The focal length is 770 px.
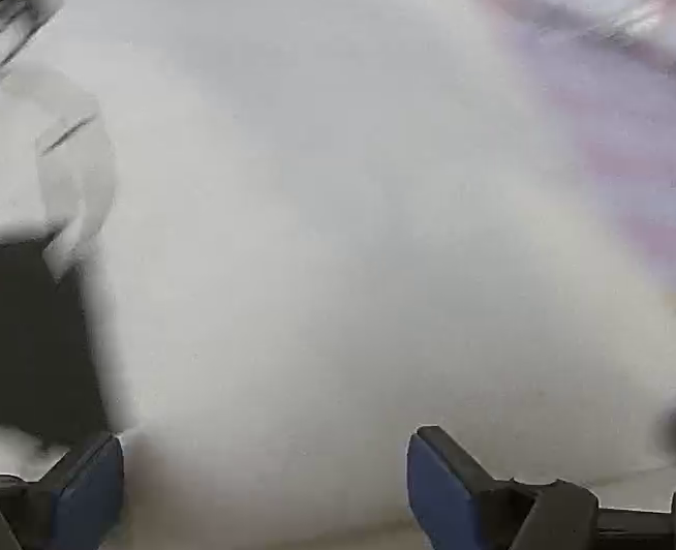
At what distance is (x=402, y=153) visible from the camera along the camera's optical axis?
32.9 cm

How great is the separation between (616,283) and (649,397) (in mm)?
59

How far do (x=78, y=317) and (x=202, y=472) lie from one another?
0.060 m

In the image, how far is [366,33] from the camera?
38.9cm

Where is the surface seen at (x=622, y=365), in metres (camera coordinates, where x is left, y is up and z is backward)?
(-0.112, -0.035, -0.288)

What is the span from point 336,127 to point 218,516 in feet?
0.605

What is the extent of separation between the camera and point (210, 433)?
0.690ft

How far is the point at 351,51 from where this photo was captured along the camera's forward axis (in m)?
0.372

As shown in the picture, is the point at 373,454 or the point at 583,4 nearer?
the point at 373,454

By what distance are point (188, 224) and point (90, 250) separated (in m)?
0.037

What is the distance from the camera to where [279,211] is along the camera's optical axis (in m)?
0.278

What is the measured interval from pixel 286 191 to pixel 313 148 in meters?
0.032

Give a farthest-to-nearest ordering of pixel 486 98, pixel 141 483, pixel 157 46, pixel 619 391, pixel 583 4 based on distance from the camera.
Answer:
pixel 583 4
pixel 486 98
pixel 157 46
pixel 619 391
pixel 141 483

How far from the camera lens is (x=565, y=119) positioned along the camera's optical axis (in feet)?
1.318

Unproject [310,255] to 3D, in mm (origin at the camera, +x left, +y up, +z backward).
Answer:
(9, 7, -268)

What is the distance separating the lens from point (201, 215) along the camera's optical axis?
26.5cm

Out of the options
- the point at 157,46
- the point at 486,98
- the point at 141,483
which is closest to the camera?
the point at 141,483

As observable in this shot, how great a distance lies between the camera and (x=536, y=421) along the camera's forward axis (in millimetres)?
252

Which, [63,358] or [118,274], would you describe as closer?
[63,358]

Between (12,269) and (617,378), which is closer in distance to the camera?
(12,269)

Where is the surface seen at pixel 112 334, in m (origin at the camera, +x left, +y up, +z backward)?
(0.066, -0.018, -0.220)

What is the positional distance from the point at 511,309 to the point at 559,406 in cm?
4.3

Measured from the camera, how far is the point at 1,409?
19.1 cm
